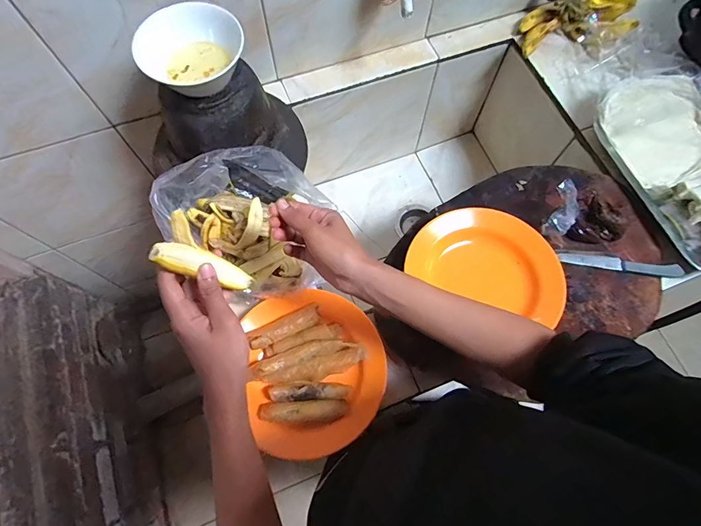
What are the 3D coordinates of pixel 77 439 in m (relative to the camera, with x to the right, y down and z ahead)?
(-0.614, 0.398, 0.899)

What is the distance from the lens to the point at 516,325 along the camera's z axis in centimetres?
40.0

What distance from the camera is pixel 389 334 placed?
55.3cm

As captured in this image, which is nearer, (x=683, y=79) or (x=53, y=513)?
(x=683, y=79)

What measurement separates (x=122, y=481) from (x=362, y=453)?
0.83 m

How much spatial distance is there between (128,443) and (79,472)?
0.23 metres

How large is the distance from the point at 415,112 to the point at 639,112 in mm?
406

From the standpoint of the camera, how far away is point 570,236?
1.951ft

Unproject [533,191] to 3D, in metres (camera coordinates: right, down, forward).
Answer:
(0.296, -0.115, 0.644)

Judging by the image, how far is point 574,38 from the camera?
76.9 centimetres

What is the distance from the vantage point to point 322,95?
0.73 metres

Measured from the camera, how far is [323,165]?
0.94m

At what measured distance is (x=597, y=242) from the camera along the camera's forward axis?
23.41 inches

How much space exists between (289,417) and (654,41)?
900 millimetres

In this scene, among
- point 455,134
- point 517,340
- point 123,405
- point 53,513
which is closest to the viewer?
point 517,340

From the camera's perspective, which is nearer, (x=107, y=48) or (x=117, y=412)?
(x=107, y=48)

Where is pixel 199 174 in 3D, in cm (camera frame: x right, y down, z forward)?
(-19.1, -11.2, 50.7)

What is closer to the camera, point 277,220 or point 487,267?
point 277,220

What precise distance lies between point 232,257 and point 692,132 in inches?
30.52

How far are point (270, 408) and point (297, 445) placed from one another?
0.06m

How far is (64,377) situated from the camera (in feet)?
3.06

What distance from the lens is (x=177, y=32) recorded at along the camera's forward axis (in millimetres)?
488

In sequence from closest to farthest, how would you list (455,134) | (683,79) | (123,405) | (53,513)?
1. (683,79)
2. (53,513)
3. (455,134)
4. (123,405)
